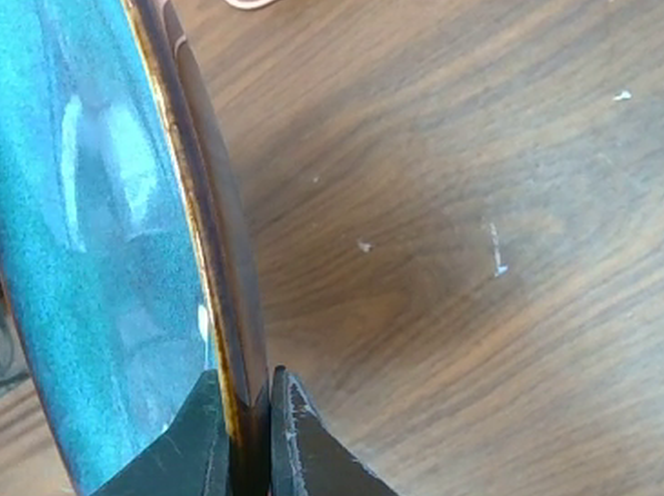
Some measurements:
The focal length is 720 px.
Which has the larger distance to the camera, the spot at [324, 73] or the spot at [48, 131]?
Answer: the spot at [324, 73]
How far from the camera would you say the spot at [564, 493] is?
Answer: 12.3 in
Range to the spot at [51, 449]?
Answer: 15.9 in
How far away does the spot at [335, 415] sit from the point where this was shot?
Answer: 13.7 in
which is nearer, the spot at [51, 169] or the spot at [430, 289]
Answer: the spot at [51, 169]
dist the spot at [51, 449] to the spot at [564, 493]?
Answer: 11.1 in
I want to know how far the spot at [430, 289] is from the spot at [324, 73].
Answer: 4.8 in
Next, the distance between the spot at [51, 169] and the spot at [335, 415].
Answer: 7.9 in
